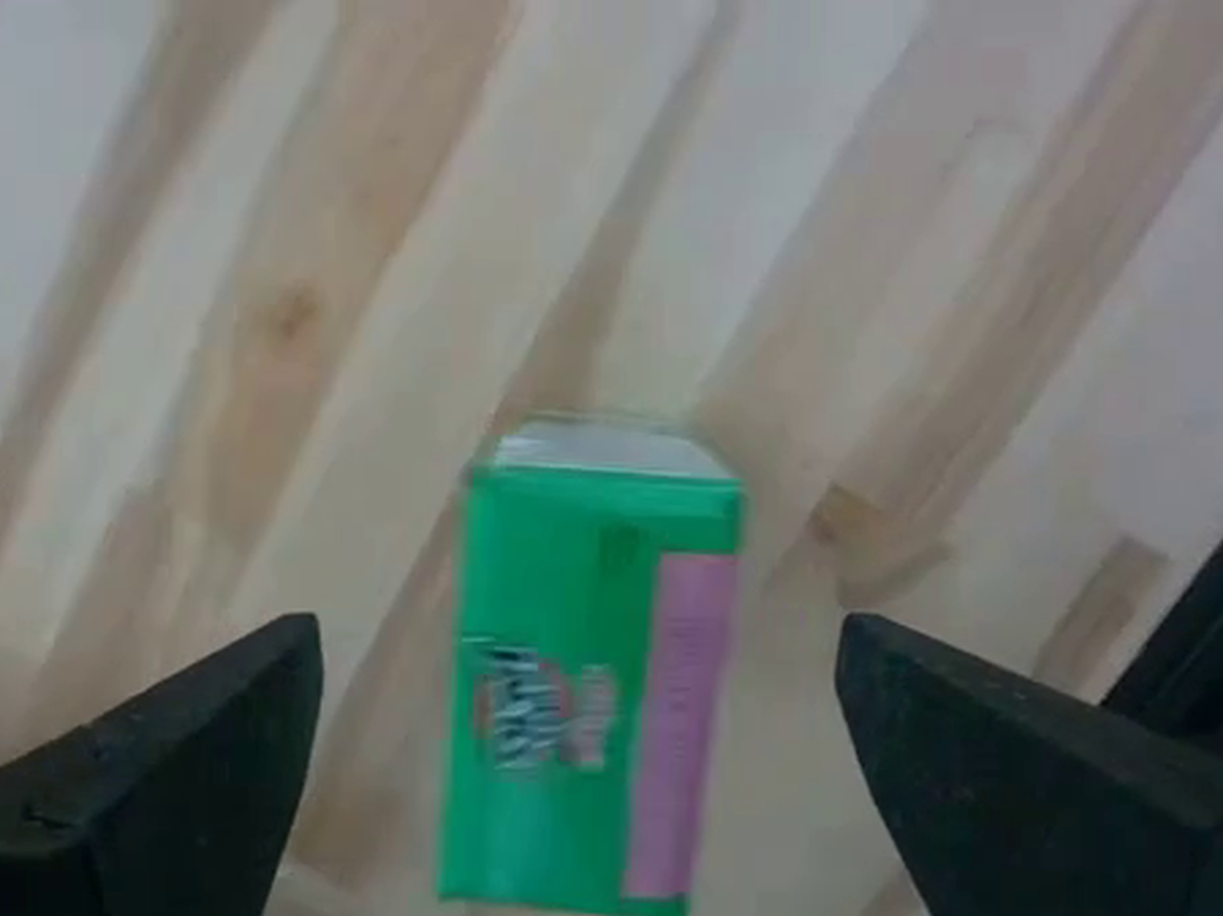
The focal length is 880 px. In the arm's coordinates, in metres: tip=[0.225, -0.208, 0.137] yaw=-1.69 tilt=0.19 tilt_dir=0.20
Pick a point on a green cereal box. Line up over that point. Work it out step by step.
Green cereal box: pixel (591, 691)
Going straight down, the gripper lands at: (579, 600)
Error right in the image ≈ 0.002 m
Error up in the image ≈ -0.014 m
Image right, in the arm's axes = (cos(yaw), sin(yaw)) = (cos(-1.69), sin(-1.69)) = (-0.119, -0.993)
Image up, in the arm's axes = (-sin(yaw), cos(yaw)) = (0.993, -0.119)
Move = error right × image right + error up × image up = 0.002 × (-0.119, -0.993) + (-0.014) × (0.993, -0.119) = (-0.014, 0.000) m
New position = tip + move = (0.225, -0.208) + (-0.014, 0.000) = (0.211, -0.208) m
Length of the move = √((-0.014)² + 0.000²) = 0.014 m
Lined up before moving (within 0.02 m)? 0.014 < 0.02, so yes
